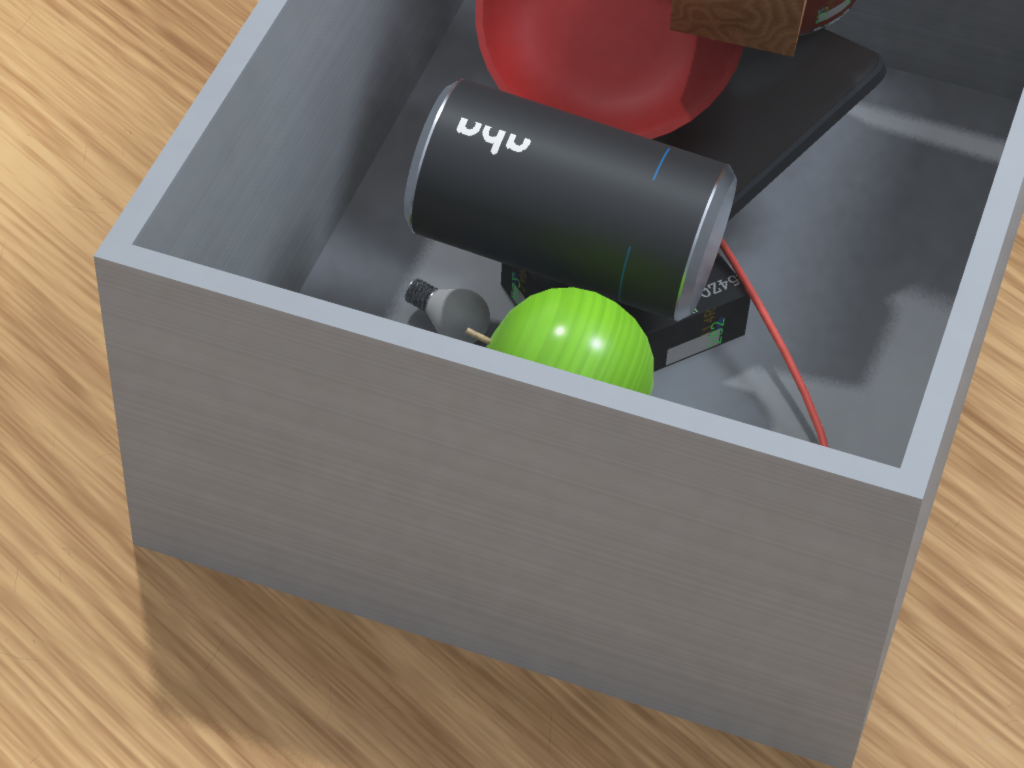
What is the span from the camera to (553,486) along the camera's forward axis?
873mm

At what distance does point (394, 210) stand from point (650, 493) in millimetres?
305

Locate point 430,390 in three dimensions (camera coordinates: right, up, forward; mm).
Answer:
(-28, -2, 858)

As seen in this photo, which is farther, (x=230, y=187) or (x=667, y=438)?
(x=230, y=187)

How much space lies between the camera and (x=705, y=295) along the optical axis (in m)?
1.054

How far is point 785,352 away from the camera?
104.0 centimetres

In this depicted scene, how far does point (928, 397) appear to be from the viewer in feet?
2.752

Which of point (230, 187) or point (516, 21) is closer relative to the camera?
point (230, 187)

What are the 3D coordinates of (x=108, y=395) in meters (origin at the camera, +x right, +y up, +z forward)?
(-0.172, -0.005, 1.047)

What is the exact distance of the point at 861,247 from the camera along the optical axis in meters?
1.115

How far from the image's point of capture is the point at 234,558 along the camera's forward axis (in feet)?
3.212

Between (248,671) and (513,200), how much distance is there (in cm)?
21.1

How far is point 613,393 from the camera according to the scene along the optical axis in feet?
2.740

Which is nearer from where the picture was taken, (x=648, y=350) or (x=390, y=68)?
(x=648, y=350)

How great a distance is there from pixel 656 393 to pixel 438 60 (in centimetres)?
22.9

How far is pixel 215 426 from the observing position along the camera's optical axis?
3.010 ft

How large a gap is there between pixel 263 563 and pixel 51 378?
14.5 centimetres
